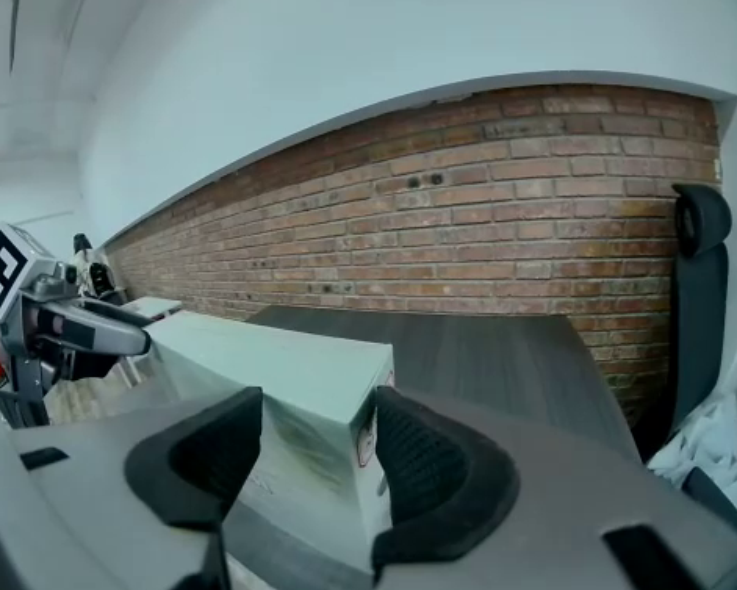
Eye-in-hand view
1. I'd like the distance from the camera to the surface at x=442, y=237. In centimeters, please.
~74.7cm.
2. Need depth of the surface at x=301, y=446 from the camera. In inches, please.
~4.1in.
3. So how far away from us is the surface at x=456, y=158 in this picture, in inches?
~25.2in.
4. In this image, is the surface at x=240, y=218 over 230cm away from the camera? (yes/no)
No.
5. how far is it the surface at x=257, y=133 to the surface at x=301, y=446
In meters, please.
~0.920m.
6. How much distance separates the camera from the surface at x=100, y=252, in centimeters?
~231.4cm.
